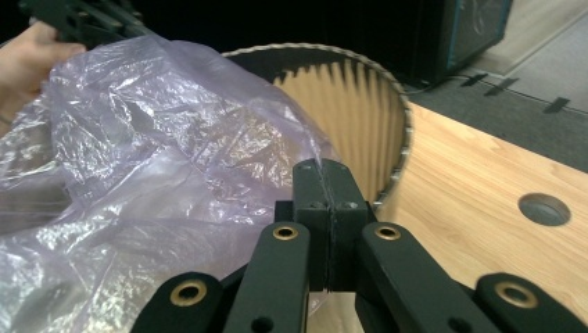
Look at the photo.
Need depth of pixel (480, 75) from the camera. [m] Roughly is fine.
1.65m.
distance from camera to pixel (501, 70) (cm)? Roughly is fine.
165cm.
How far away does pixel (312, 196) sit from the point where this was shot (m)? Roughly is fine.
0.09m.
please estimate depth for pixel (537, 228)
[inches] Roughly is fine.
13in.
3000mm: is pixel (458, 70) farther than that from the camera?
No.
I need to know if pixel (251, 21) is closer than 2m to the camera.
Yes.
